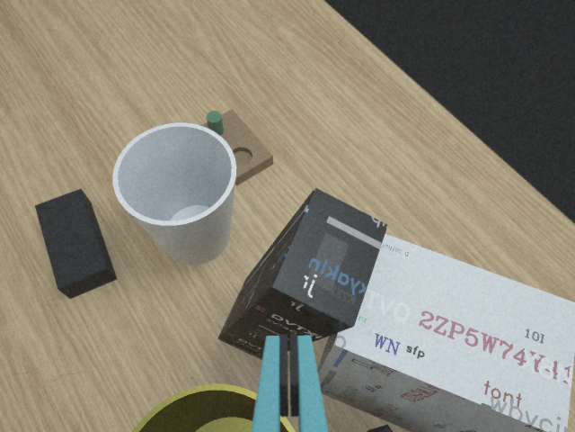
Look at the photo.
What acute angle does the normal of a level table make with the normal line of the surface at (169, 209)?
82 deg
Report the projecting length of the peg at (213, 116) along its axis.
1.8 cm
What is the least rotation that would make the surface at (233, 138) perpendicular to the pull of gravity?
0 deg
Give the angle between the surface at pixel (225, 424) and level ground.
0 deg
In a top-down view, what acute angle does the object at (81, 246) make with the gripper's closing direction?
64 deg
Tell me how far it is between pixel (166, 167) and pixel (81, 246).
8.3 cm
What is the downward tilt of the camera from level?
62 deg
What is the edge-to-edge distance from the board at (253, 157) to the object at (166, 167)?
2.5 cm
